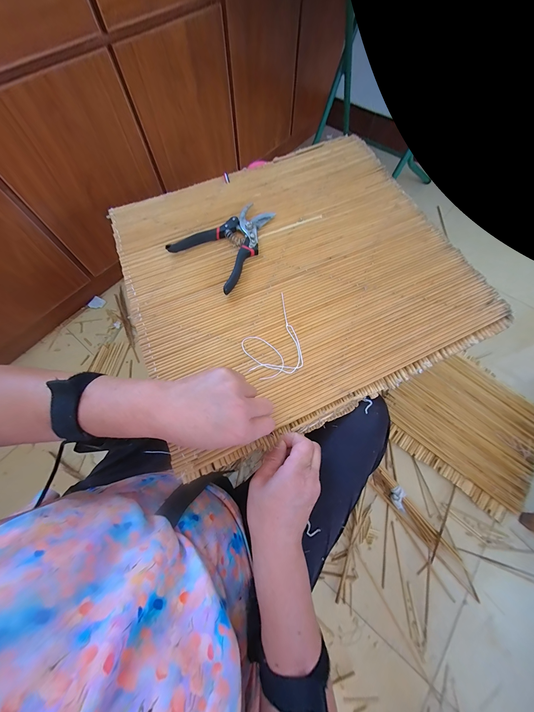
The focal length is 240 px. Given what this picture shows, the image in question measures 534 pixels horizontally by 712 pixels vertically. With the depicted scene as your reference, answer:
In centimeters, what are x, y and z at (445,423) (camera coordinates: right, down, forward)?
(52.9, 19.9, 71.8)

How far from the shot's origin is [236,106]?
90.9 cm

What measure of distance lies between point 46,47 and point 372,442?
0.948 metres

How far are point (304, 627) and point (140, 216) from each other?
621 mm

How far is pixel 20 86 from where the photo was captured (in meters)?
0.468

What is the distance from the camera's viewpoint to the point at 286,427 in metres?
0.311

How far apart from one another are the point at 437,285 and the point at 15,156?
3.019ft

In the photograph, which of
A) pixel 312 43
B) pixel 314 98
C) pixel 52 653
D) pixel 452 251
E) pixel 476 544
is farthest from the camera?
pixel 314 98

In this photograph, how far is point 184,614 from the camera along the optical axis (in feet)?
0.700

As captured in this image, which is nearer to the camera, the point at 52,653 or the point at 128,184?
the point at 52,653

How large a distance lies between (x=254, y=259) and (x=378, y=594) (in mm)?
819

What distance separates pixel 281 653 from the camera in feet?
0.701

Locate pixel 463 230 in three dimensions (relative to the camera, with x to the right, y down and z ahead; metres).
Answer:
(0.889, -0.569, 1.098)

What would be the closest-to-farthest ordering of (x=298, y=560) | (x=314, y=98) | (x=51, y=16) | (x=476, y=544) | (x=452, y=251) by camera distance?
1. (x=298, y=560)
2. (x=452, y=251)
3. (x=51, y=16)
4. (x=476, y=544)
5. (x=314, y=98)

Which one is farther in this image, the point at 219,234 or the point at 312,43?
the point at 312,43

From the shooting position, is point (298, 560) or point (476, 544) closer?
point (298, 560)

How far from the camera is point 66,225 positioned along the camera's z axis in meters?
0.707

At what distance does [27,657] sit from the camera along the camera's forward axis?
14.3cm

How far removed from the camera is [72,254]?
739mm

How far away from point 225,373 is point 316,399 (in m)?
0.138

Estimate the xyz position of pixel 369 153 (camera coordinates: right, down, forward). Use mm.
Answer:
(214, -423, 505)

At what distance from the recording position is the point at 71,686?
141mm

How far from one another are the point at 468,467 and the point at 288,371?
0.694 m
